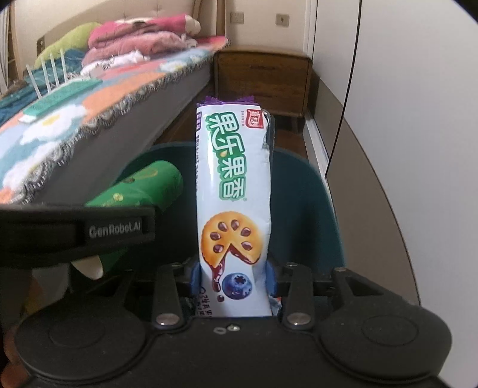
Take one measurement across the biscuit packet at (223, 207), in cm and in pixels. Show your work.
Physical size ≈ 4.1 cm
Endpoints: (197, 207), (269, 208)
Size in pixels = √((269 - 197)² + (208 - 207)²) = 72 px
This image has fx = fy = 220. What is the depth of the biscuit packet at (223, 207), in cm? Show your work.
Distance = focal length · physical size / size in pixels = 220 · 4.1 / 72 = 12.5 cm
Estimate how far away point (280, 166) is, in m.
0.269
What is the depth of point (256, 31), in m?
1.074
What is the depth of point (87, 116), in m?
0.329
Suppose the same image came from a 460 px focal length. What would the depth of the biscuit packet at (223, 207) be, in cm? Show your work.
Distance = focal length · physical size / size in pixels = 460 · 4.1 / 72 = 26.2 cm
